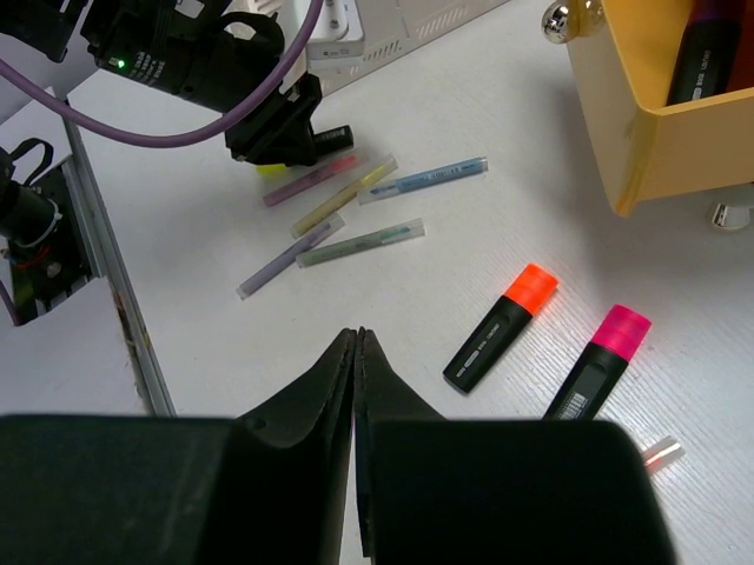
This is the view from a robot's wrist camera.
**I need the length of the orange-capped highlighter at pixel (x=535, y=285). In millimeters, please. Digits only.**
106

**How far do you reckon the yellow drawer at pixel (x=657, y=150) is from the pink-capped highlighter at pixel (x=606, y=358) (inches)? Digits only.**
5.8

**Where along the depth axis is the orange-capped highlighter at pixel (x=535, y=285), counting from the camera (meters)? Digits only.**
0.332

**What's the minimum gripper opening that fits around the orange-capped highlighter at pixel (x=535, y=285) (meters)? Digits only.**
0.025

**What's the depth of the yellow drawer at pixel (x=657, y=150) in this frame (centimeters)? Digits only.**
19.9

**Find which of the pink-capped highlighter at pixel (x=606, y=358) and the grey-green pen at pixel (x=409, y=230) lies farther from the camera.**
grey-green pen

